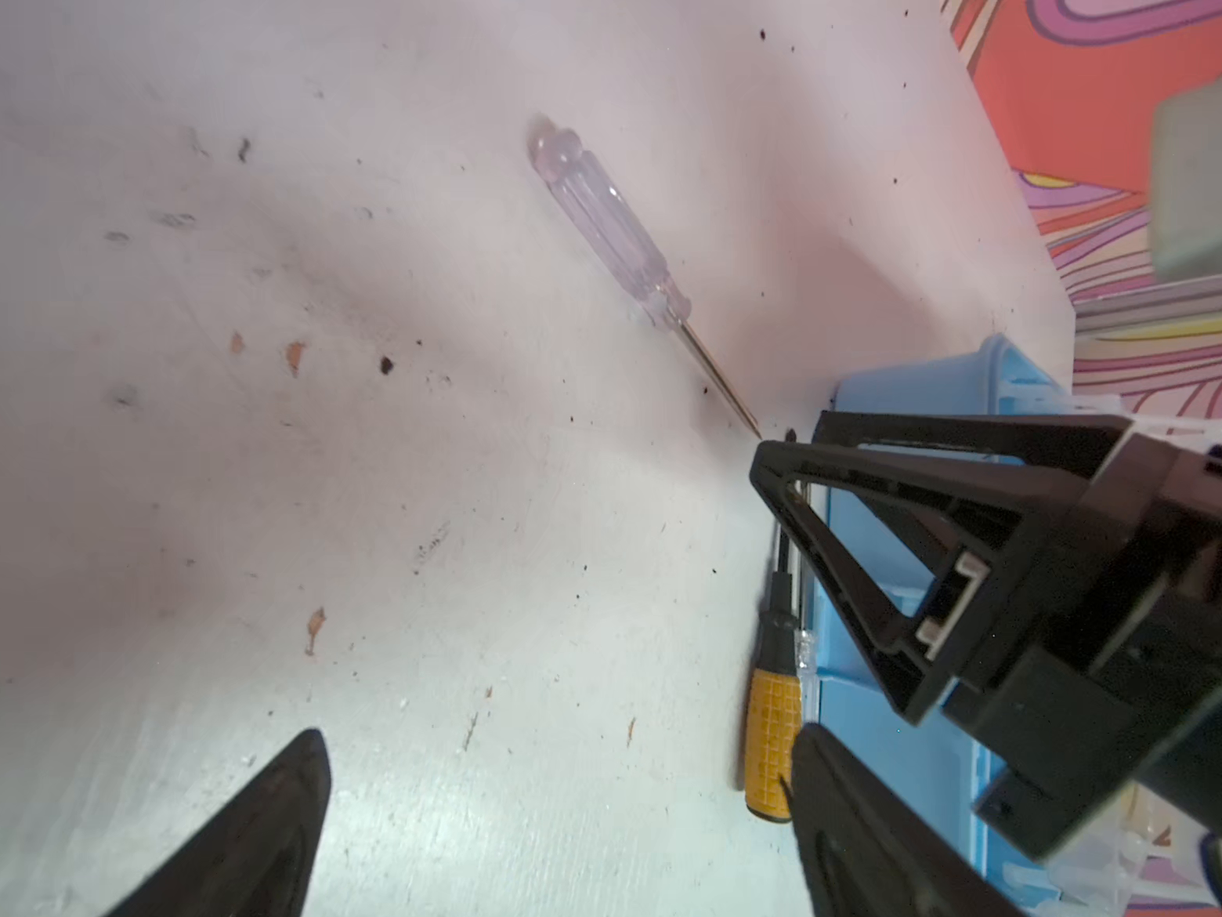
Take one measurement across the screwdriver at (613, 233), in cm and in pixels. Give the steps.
Actual size: about 13.2 cm
Edges: (545, 134), (737, 413)
Apparent size = sqrt((737 - 545)^2 + (413 - 134)^2) = 339 px
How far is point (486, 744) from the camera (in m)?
0.161
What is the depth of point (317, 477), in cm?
13.4
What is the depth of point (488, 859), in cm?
16.1
